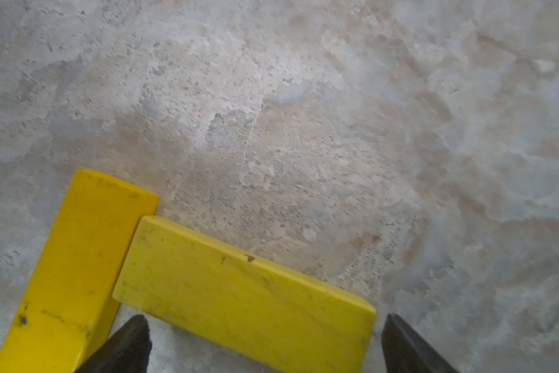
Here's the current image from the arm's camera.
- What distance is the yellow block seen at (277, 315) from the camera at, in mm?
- That's 96 mm.
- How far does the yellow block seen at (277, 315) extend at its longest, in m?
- close to 0.089 m
